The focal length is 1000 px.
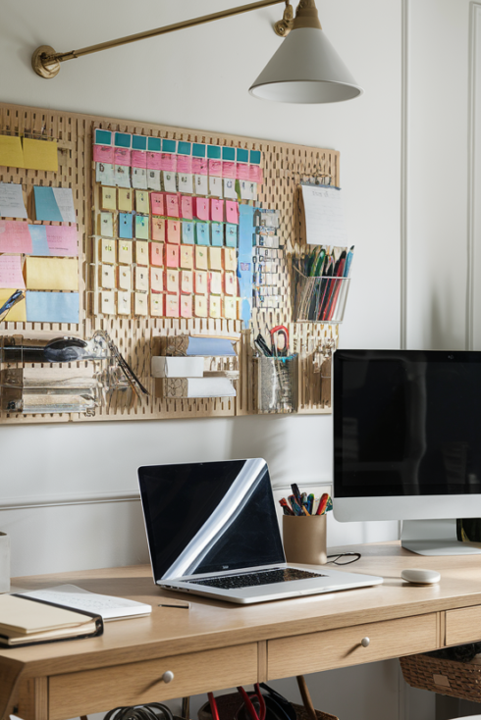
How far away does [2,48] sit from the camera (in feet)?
7.83

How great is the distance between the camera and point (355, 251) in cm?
299

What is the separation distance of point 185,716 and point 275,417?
2.78 feet

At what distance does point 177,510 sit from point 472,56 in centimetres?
184

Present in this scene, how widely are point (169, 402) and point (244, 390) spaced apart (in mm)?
241

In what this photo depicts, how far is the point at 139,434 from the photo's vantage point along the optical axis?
257 cm

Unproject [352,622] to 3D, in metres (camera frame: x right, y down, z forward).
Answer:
(0.23, 0.53, 1.99)

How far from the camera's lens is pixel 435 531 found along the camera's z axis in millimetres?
2711

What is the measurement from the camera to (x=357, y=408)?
102 inches

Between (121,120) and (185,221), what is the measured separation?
300mm

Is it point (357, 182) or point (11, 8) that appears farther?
point (357, 182)

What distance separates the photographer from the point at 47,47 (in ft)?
7.98

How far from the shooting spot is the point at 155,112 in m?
2.62

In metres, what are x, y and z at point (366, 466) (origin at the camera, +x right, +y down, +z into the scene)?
(0.33, 0.28, 2.59)

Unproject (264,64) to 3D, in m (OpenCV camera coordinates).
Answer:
(0.07, -0.81, 2.81)

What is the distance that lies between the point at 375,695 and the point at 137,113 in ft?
5.92

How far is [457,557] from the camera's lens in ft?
8.56

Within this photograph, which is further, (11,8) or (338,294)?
(338,294)

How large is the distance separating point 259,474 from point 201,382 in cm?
28

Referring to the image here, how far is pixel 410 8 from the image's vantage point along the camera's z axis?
311 cm
